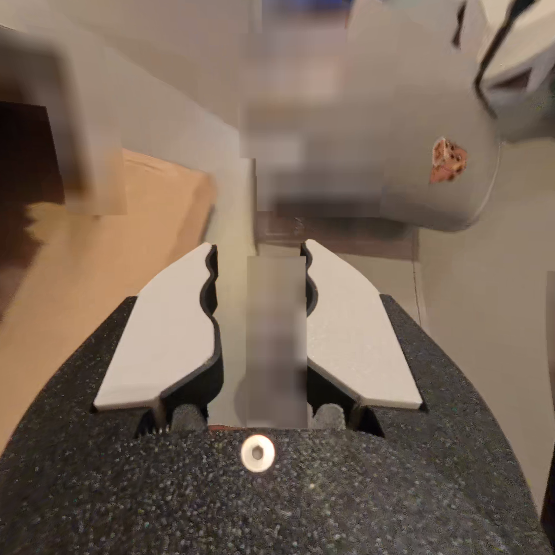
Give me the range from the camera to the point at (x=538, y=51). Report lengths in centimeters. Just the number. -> 12.9
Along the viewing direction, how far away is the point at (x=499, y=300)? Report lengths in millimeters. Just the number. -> 237
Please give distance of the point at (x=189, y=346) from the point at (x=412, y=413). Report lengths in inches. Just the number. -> 2.2
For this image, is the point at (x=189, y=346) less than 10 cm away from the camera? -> yes
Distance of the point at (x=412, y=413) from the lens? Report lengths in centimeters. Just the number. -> 6.4
